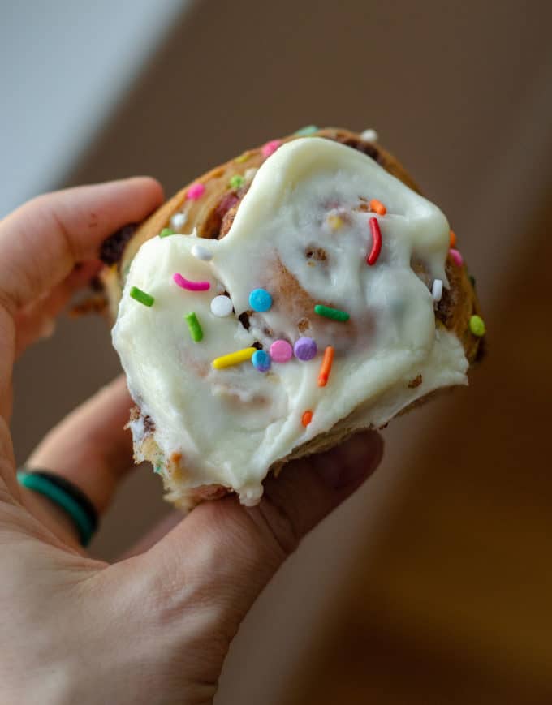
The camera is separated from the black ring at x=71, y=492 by 0.254 meters.
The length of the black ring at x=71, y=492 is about 0.021 meters.
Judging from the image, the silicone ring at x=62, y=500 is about 0.023 meters long.
